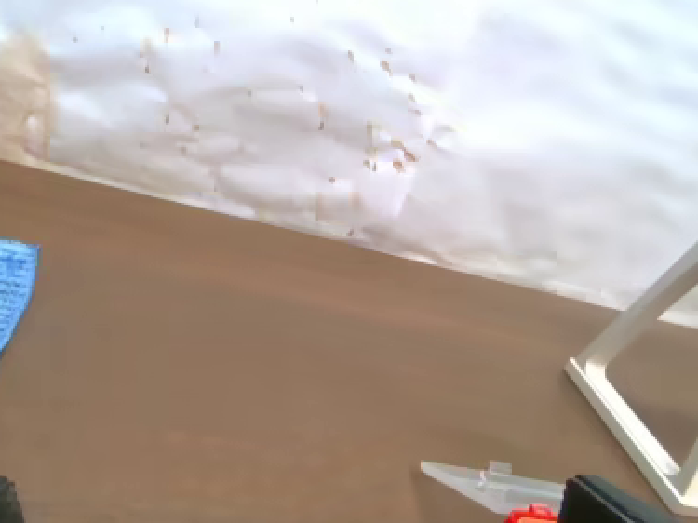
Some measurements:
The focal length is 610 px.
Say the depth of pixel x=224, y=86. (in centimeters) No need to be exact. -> Depth: 56 centimeters.
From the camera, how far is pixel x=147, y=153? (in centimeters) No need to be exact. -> Pixel x=147, y=153 sits about 57 centimeters away.
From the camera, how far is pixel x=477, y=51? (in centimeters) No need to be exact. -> That's 61 centimeters.
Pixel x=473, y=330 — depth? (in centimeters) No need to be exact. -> Pixel x=473, y=330 sits about 58 centimeters away.
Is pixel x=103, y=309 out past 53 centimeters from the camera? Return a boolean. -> false
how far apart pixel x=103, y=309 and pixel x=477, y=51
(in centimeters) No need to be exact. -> Close to 43 centimeters.
